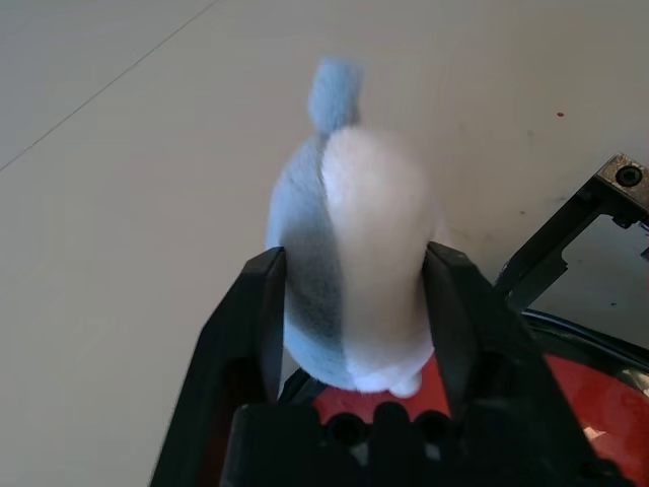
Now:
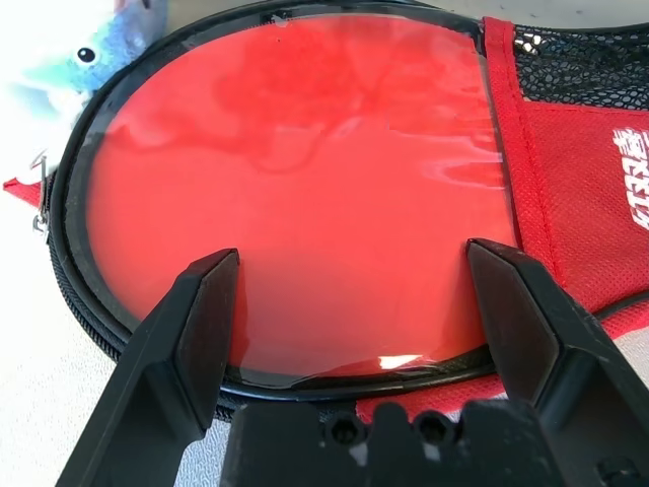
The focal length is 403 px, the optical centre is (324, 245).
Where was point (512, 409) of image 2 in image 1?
on the gripper
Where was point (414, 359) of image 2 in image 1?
out of view
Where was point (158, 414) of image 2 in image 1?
on the gripper
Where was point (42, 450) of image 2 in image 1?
out of view
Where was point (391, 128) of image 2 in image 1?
out of view
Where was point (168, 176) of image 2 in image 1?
out of view
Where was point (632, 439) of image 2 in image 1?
on the gripper
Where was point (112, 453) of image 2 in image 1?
on the gripper
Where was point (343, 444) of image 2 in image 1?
on the gripper
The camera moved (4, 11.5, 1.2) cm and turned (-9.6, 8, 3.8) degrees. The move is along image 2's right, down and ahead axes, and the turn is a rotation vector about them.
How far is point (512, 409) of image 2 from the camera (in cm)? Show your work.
In image 1: it moves with the camera, so can't triangulate
Estimated depth: about 6.2 cm
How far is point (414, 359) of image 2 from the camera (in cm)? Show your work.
In image 1: out of view, so can't triangulate
Estimated depth: about 10.8 cm
